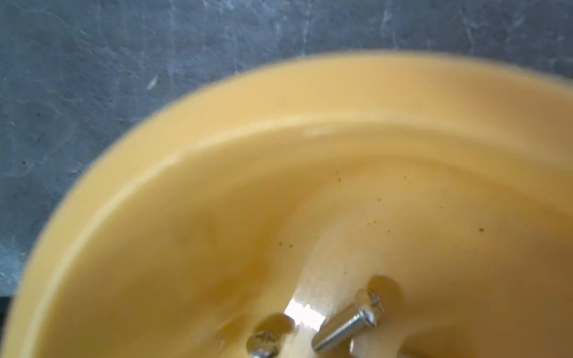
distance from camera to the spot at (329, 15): 9.8 cm
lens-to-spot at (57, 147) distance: 14.3 cm
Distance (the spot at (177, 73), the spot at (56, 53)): 4.9 cm
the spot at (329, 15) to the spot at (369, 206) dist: 4.9 cm
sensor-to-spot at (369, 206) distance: 9.4 cm
